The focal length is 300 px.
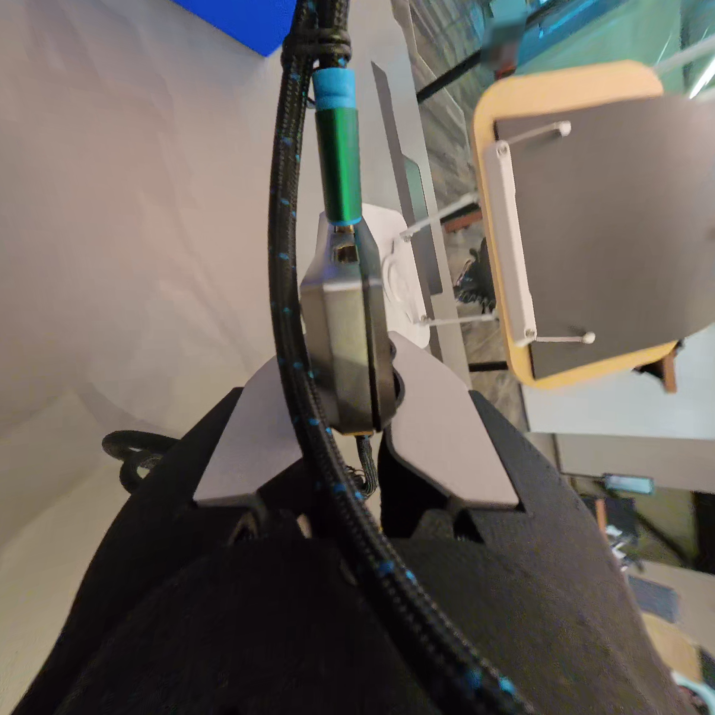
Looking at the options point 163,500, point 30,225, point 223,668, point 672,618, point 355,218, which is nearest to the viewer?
point 223,668

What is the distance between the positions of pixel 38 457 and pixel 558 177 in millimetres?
487

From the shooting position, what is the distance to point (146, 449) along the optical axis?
5.67 inches

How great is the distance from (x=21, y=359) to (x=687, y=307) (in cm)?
62.7

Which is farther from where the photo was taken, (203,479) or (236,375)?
(236,375)

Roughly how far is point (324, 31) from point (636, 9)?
6.213 metres

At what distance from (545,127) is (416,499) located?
0.415m

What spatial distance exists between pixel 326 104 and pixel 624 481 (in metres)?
3.461

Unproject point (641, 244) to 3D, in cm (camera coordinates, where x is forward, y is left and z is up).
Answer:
(35.4, -33.5, 13.3)

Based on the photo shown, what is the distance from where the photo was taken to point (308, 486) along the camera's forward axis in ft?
0.226

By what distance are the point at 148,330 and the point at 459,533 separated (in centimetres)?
21.3

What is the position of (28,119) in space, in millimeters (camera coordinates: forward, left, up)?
(162, 177, 128)

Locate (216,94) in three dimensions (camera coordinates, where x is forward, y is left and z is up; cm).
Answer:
(25.3, 11.9, 22.2)

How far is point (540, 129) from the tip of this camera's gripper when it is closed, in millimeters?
349

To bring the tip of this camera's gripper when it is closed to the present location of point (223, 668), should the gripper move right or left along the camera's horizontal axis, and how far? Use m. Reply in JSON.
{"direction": "left", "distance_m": 0.018}

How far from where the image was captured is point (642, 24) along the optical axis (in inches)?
138.45

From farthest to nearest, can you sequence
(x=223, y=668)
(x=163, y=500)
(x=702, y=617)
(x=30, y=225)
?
(x=702, y=617) → (x=30, y=225) → (x=163, y=500) → (x=223, y=668)

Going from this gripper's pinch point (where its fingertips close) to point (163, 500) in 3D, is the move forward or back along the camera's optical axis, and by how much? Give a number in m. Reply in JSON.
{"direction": "back", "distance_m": 0.082}

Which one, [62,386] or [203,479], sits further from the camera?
[62,386]

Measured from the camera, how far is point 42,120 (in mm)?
166

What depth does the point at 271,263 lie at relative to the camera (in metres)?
0.072

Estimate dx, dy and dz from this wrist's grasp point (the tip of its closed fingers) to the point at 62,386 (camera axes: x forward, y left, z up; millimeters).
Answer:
(18, 159, -26)

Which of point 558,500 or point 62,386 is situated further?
point 62,386

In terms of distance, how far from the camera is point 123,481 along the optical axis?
0.453 feet

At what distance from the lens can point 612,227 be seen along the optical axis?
34.5cm

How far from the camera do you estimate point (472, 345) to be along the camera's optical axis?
9.856 ft

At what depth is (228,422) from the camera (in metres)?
0.080
